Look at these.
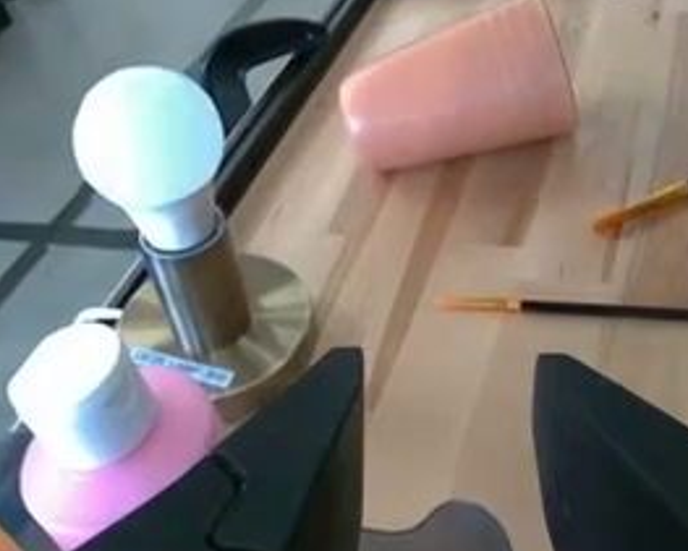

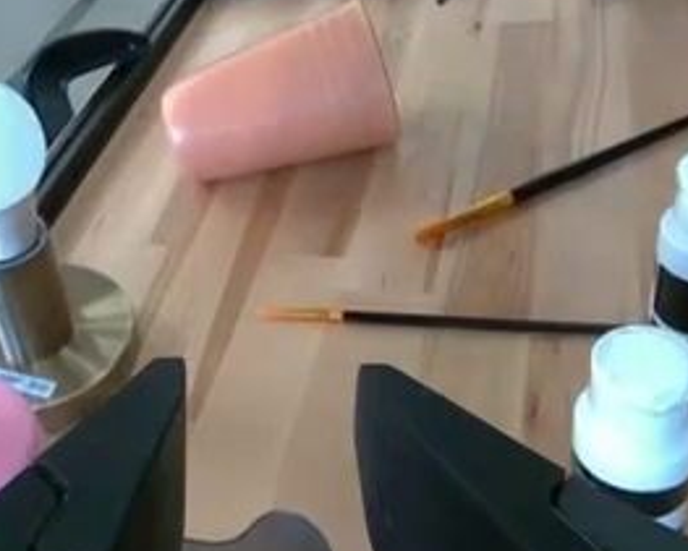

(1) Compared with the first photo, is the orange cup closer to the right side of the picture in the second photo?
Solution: No
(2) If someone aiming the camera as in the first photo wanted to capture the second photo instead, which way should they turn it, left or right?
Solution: Right
